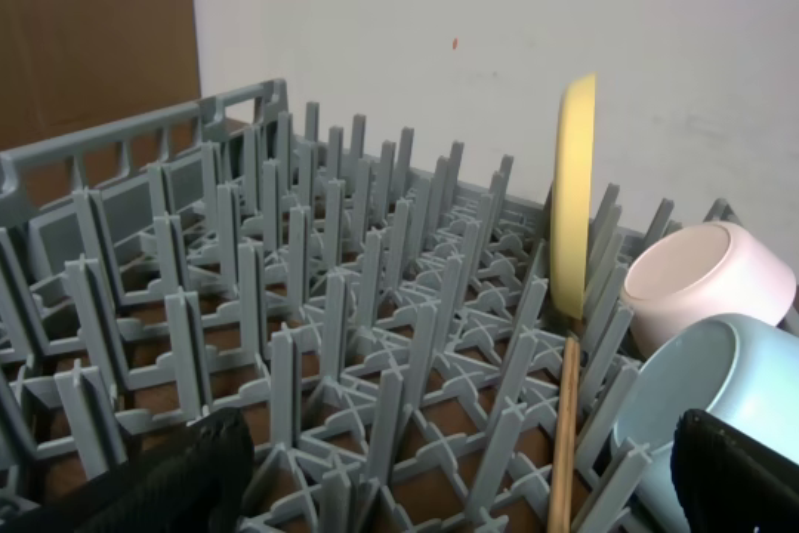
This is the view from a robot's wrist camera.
From the fingertips, the distance to the yellow plate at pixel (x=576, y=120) comes to 24.1 centimeters.
